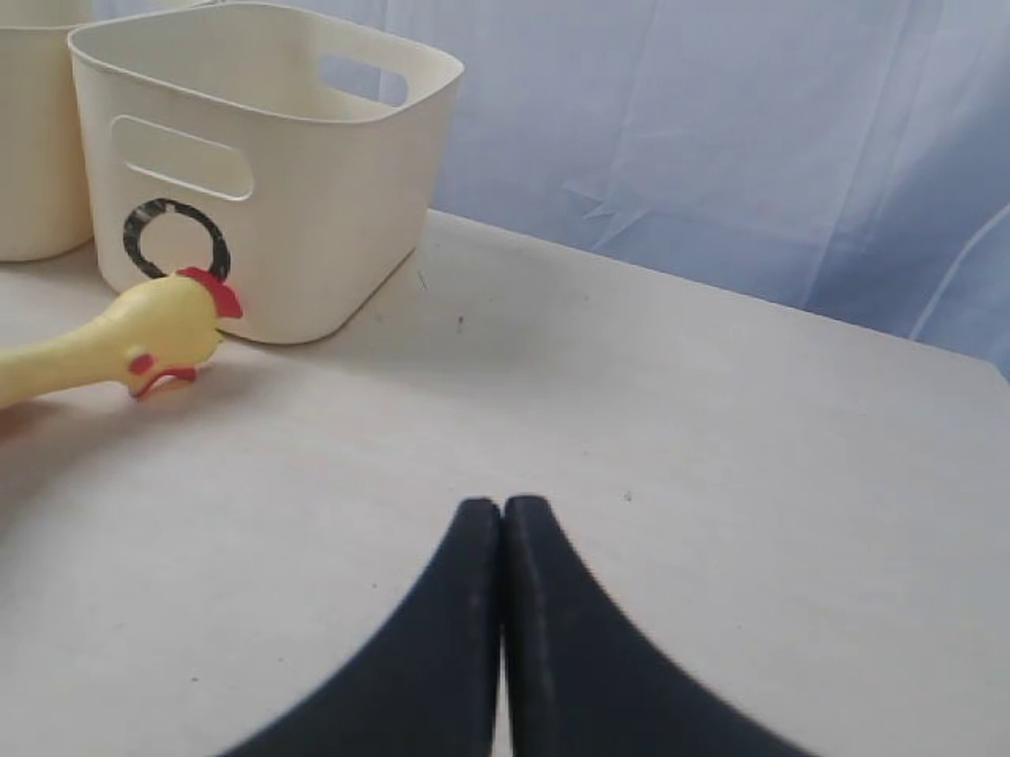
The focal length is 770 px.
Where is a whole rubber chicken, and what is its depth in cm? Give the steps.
Pixel: (155, 331)
Endpoints: (105, 311), (133, 395)
Size in the image = √((133 - 105)² + (395 - 311)²) = 89 px
True size ≈ 4.3 cm
Depth = focal length · true size / size in the image = 770 · 4.3 / 89 = 37.2 cm
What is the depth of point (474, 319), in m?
0.54
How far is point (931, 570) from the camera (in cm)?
40.7
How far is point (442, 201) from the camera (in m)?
0.82
